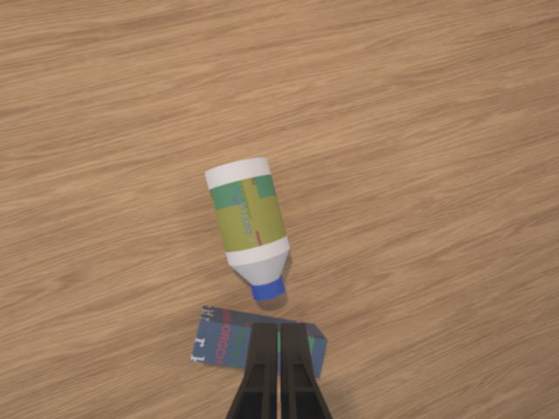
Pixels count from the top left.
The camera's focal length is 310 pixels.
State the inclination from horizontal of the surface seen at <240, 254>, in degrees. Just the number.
36

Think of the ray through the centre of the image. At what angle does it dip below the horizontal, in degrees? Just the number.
80

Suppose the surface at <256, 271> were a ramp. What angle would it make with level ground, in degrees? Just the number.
38

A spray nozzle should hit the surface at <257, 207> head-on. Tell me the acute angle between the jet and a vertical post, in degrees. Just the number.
12

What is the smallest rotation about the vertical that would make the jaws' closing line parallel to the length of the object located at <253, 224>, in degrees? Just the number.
75

